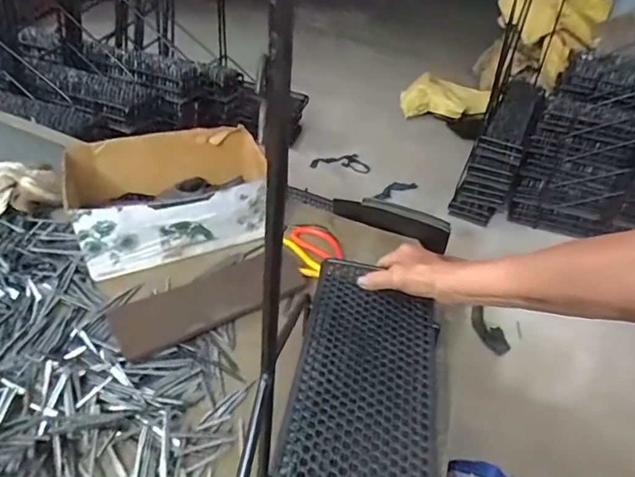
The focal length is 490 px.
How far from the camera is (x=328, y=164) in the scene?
219.2 cm

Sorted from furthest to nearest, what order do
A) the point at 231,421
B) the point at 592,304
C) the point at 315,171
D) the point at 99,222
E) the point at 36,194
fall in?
the point at 315,171 > the point at 36,194 > the point at 99,222 > the point at 231,421 > the point at 592,304

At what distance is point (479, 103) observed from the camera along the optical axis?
2605 millimetres

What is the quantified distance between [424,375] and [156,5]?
162.8 cm

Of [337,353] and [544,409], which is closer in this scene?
[337,353]

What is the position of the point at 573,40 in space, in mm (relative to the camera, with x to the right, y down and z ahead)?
(1188, -917, 2274)

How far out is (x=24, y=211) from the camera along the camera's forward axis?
30.35 inches

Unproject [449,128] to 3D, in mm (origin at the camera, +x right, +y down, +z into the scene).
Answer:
(630, -523, 2340)

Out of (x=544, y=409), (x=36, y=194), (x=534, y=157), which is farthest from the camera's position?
(x=534, y=157)

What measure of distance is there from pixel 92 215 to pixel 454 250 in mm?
1287

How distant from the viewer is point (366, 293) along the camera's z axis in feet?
1.99

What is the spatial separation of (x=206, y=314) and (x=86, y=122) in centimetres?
77.1

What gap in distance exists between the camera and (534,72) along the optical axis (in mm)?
2533

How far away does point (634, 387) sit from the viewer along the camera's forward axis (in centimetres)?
117.7

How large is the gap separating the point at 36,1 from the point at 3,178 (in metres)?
0.79

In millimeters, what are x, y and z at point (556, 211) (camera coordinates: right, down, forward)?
(830, -93, 1700)

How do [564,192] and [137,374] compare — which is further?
[564,192]

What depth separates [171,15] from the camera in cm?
172.8

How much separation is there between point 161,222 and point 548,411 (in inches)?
41.20

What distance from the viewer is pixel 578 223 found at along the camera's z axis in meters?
1.70

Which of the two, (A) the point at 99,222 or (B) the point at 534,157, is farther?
(B) the point at 534,157

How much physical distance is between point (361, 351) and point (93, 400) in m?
0.29

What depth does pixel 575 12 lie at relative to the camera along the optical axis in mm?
2230
